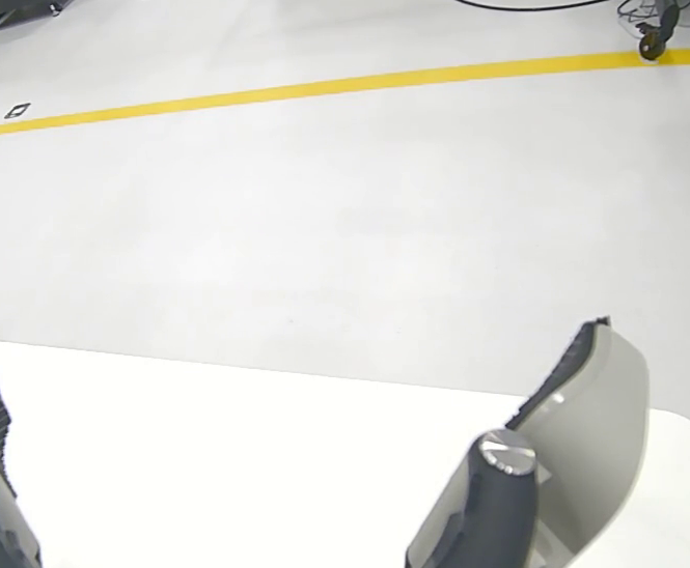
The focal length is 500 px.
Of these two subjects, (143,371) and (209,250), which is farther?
(209,250)

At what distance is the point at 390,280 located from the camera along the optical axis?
1.21m

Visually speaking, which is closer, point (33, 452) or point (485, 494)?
point (485, 494)

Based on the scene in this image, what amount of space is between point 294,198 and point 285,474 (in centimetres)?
118.4

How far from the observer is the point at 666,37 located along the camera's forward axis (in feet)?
5.05

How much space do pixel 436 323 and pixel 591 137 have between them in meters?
0.73

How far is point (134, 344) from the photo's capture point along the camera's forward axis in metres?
1.18

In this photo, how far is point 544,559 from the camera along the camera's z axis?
0.274 ft

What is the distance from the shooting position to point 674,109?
144.4 cm

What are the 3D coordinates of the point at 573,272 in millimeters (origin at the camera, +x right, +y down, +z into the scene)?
(483, -28, 1150)

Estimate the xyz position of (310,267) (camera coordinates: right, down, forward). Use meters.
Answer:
(-0.096, -0.045, 1.266)

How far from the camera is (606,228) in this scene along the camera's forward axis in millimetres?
1212

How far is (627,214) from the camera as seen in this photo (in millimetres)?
1234

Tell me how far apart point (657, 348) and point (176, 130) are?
5.263 ft

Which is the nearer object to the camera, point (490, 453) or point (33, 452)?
point (490, 453)

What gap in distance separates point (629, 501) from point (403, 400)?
0.14 m

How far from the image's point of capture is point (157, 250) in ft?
4.56

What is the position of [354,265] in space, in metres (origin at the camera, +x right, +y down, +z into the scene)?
(0.013, -0.049, 1.249)

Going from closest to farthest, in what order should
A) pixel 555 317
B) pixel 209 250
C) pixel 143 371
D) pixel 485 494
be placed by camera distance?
pixel 485 494, pixel 143 371, pixel 555 317, pixel 209 250

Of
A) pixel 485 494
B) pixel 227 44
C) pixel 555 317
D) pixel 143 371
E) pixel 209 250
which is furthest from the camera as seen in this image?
pixel 227 44

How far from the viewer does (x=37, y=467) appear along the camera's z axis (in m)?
0.35

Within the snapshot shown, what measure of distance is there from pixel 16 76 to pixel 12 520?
3.12 m

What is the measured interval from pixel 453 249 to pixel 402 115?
0.59 metres
